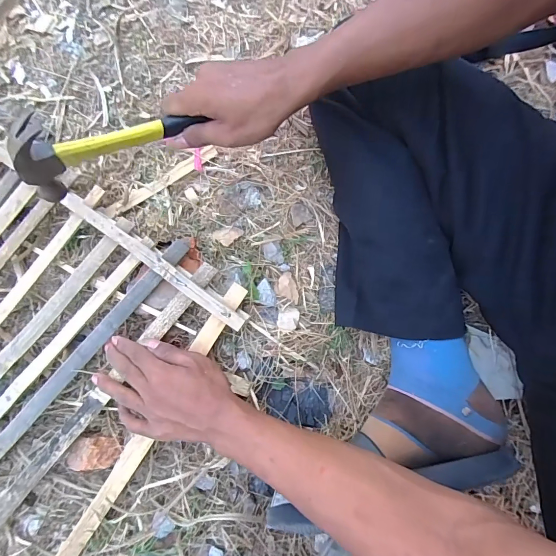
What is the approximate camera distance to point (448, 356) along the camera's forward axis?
1.227 feet

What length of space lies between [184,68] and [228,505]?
0.568 meters

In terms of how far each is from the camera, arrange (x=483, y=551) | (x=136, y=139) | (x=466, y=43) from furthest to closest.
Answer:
(x=136, y=139) > (x=466, y=43) > (x=483, y=551)

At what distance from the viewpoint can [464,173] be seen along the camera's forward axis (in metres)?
0.345

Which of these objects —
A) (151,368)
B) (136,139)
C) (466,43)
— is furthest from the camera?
(151,368)

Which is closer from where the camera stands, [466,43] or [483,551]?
[483,551]

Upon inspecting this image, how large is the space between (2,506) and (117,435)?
0.130 meters

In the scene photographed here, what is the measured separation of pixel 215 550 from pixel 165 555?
0.053 meters

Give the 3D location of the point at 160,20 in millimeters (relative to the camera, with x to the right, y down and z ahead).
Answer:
(-173, -377, 514)

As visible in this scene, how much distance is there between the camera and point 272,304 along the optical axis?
428 mm

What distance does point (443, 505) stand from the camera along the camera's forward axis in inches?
9.32

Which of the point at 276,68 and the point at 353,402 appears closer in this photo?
the point at 276,68

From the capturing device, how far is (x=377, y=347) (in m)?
0.428

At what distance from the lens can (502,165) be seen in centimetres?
33.5

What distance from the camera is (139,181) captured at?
468mm

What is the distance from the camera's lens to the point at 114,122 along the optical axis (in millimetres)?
482

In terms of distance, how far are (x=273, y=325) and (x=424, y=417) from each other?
0.625ft

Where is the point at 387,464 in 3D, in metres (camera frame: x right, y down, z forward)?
(0.087, 0.147, 0.277)

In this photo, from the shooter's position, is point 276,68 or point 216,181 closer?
point 276,68

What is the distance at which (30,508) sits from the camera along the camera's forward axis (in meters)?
0.403

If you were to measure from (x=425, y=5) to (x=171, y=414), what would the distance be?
1.356 ft

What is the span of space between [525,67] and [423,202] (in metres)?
0.328

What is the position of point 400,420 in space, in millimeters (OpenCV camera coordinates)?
(128, 149, 366)
